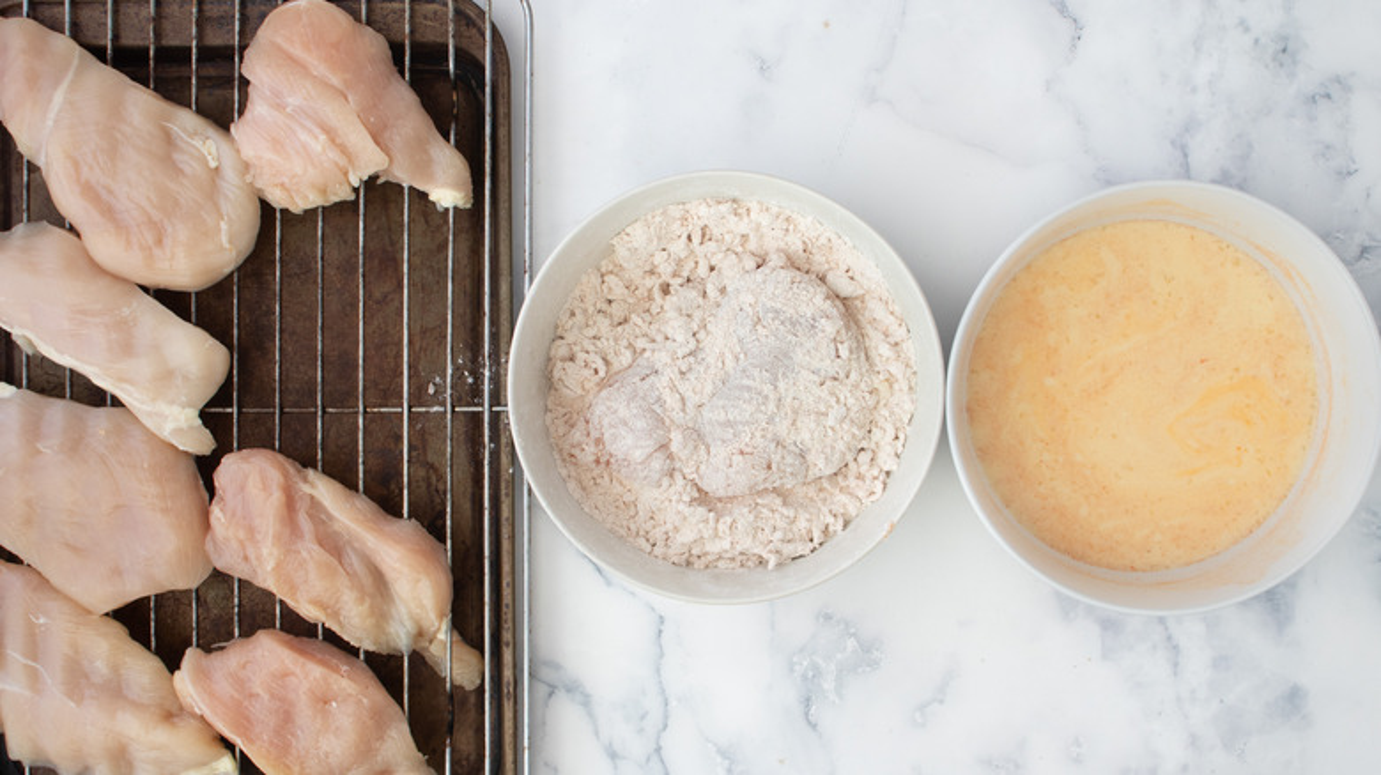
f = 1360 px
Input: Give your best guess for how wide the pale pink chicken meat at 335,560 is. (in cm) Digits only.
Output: 5.7
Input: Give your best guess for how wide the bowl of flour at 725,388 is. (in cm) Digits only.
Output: 18.0
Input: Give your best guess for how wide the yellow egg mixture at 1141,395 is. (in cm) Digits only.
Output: 14.8
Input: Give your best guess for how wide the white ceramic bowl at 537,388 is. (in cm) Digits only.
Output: 18.0
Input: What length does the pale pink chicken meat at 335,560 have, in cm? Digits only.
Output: 13.8
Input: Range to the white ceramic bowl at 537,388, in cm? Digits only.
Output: 57.5
